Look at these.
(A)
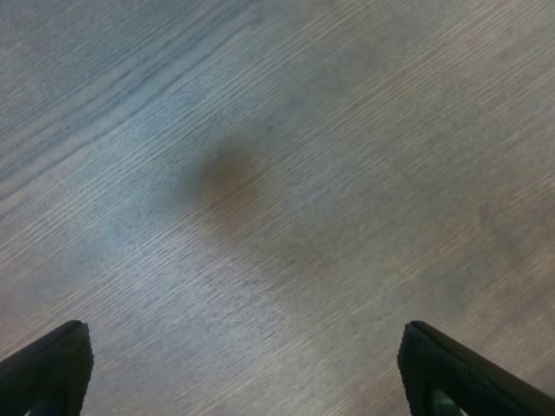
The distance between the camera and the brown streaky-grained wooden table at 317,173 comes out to 0.23 meters.
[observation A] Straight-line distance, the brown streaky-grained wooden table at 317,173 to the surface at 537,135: 0.14 meters.
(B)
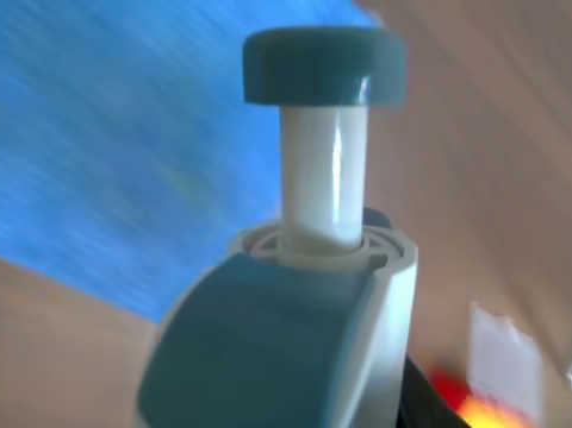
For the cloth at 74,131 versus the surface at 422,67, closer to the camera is the cloth at 74,131.
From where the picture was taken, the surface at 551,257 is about 0.45 meters away.
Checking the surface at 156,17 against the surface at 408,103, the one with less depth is the surface at 156,17.
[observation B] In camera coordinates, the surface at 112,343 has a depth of 0.32 meters.
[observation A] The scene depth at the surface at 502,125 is 0.24 meters.
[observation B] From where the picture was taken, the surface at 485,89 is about 0.37 meters away.
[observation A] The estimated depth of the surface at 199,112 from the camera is 0.22 meters.
